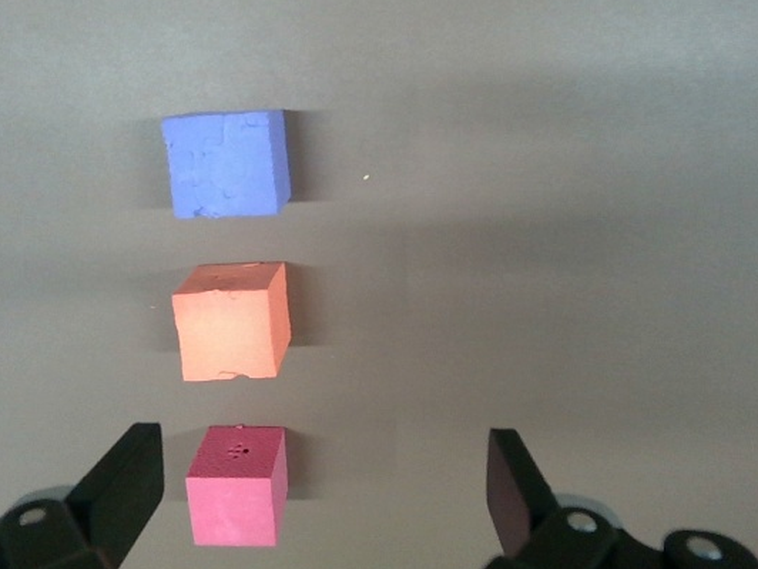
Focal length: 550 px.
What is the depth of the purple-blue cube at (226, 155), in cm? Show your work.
True size ≈ 5.9 cm
Opposite edges: (224, 113), (229, 216)
Size in the image = √((229 - 224)² + (216 - 113)²) = 103 px
Distance = focal length × true size / size in the image = 550 × 5.9 / 103 = 31.5 cm
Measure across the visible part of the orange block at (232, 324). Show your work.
True size ≈ 8.0 cm
Opposite edges: (229, 263), (235, 377)
Size in the image = √((235 - 229)² + (377 - 263)²) = 114 px
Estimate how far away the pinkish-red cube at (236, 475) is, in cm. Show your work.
True size ≈ 8.3 cm
Opposite edges: (236, 427), (236, 546)
Size in the image = 546 - 427 = 119 px
Distance = focal length × true size / size in the image = 550 × 8.3 / 119 = 38.4 cm
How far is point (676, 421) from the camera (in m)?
0.42
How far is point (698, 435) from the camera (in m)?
0.43
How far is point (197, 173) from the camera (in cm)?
31.9
